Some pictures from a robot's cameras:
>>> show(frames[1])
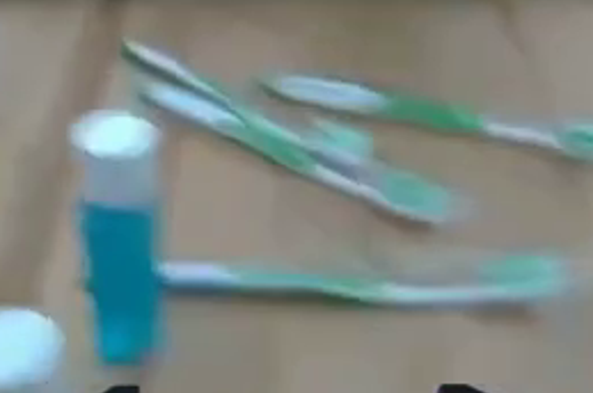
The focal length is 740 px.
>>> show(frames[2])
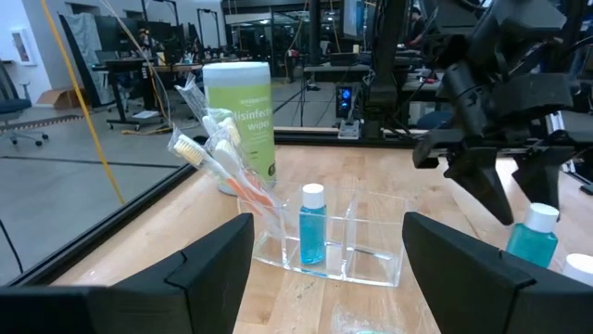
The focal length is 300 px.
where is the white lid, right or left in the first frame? left
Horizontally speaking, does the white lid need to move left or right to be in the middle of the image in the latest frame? left
